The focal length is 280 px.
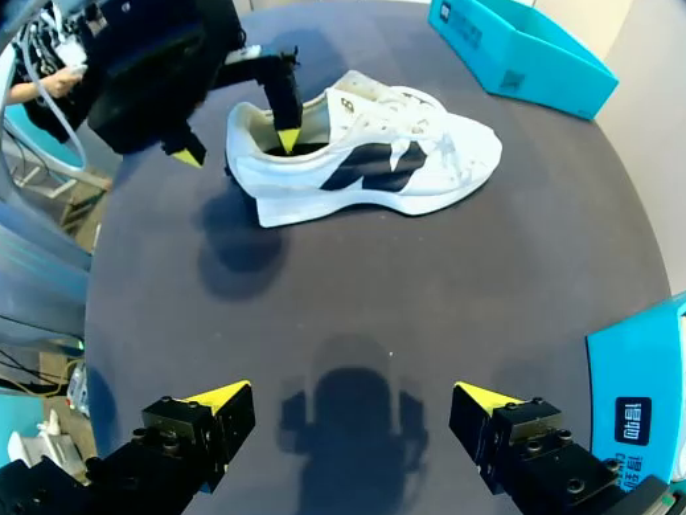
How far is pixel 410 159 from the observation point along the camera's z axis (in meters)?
0.235

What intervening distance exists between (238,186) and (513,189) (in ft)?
1.109

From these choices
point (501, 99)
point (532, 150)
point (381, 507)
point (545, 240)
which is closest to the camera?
point (381, 507)

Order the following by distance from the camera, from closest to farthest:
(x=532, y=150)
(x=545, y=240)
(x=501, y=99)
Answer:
(x=545, y=240), (x=532, y=150), (x=501, y=99)

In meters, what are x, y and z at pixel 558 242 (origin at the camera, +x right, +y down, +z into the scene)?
(0.267, -0.026, 0.271)

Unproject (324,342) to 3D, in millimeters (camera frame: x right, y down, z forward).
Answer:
(-17, 76, 242)

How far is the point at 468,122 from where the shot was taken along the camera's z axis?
10.54 inches

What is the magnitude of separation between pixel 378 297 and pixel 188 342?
0.654ft

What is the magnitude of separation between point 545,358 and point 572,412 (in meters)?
0.085

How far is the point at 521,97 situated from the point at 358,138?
0.403 metres

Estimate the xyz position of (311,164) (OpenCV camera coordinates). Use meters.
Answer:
(-0.026, -0.075, 0.217)

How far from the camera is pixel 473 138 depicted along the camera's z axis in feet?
0.844

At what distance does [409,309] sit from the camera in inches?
9.87

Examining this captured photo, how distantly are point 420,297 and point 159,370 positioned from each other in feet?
0.937

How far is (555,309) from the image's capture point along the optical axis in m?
0.242

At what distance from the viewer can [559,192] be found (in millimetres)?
299

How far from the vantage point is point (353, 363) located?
0.770ft

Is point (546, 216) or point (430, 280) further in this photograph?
point (546, 216)

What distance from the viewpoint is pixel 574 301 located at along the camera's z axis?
0.800ft

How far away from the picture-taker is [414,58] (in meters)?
0.412

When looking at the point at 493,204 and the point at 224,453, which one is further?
the point at 493,204

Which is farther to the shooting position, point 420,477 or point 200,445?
point 420,477

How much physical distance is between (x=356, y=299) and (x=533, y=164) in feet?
1.046
